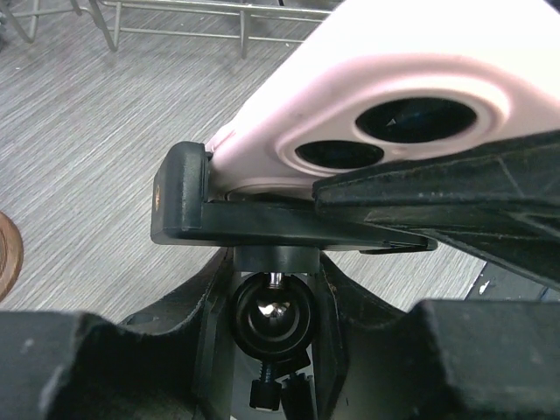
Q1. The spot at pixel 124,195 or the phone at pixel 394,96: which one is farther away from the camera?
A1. spot at pixel 124,195

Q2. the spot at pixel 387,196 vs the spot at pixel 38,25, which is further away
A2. spot at pixel 38,25

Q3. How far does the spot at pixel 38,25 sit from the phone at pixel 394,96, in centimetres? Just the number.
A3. 39.5

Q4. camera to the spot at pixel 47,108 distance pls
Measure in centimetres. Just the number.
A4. 29.5

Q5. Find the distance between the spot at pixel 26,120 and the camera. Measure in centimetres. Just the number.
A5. 28.9

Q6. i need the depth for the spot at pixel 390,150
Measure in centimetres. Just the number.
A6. 6.1

